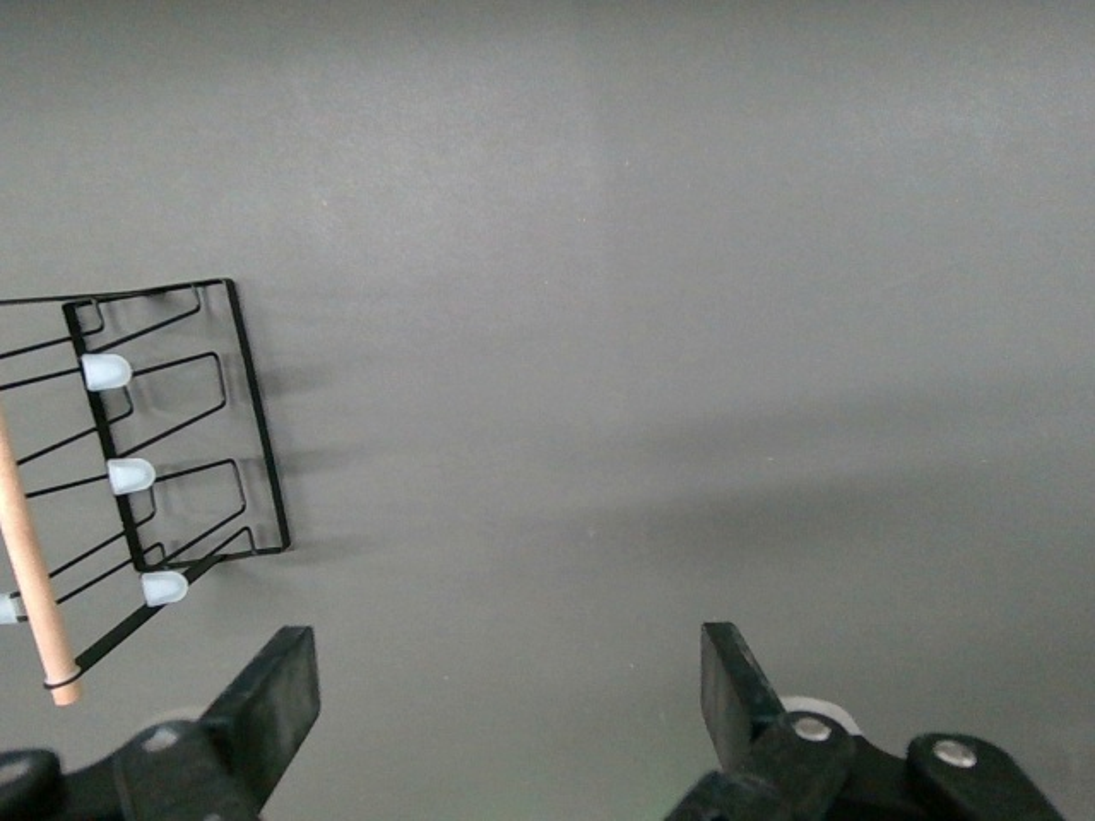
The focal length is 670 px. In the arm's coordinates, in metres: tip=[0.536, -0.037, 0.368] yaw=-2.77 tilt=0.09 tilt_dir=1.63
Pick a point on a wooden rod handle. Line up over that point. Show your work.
Wooden rod handle: at (17, 525)
Going straight down, the gripper lands at: (552, 415)
Offset right in the image ≈ -0.299 m
Offset up in the image ≈ -0.028 m
Image right, in the arm's axes = (cos(yaw), sin(yaw)) = (cos(-2.77), sin(-2.77)) = (-0.932, -0.363)
Image up, in the arm's axes = (-sin(yaw), cos(yaw)) = (0.363, -0.932)
Move = offset right × image right + offset up × image up = -0.299 × (-0.932, -0.363) + (-0.028) × (0.363, -0.932) = (0.269, 0.135) m
Goal = tip + move = (0.536, -0.037) + (0.269, 0.135) = (0.805, 0.098) m
Length of the move = √(0.269² + 0.135²) = 0.301 m
Lined up before moving (within 0.02 m)? 0.301 ≥ 0.02, so no
